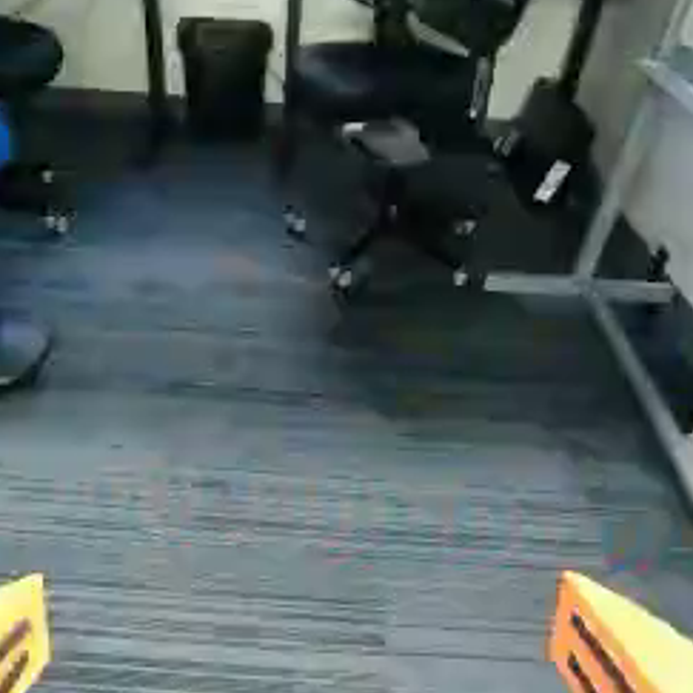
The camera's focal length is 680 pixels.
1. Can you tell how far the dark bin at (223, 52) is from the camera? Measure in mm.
2601mm
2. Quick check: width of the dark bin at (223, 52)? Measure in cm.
30.4cm
